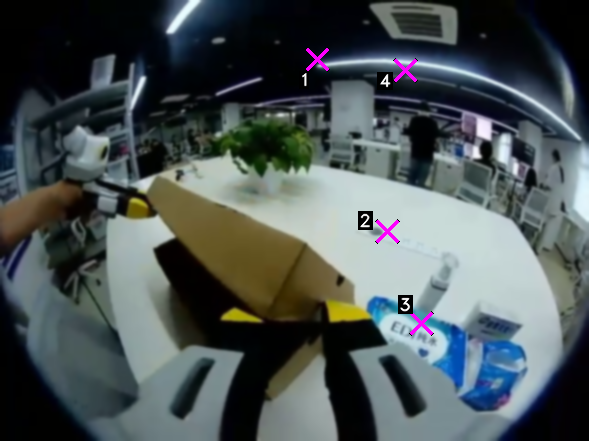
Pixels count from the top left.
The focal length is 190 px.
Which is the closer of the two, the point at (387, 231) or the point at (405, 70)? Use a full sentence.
Of the point at (405, 70) and the point at (387, 231), the one nearer the lens is the point at (387, 231).

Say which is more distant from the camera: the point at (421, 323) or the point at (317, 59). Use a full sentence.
As for the point at (421, 323) and the point at (317, 59), the farther away is the point at (317, 59).

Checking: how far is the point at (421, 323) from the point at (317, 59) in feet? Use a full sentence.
Going straight from the point at (421, 323) to the point at (317, 59) covers 15.6 feet.

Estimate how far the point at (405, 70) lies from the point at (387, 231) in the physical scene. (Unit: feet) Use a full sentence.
Taking depth into account, the point at (387, 231) and the point at (405, 70) are 15.4 feet apart.

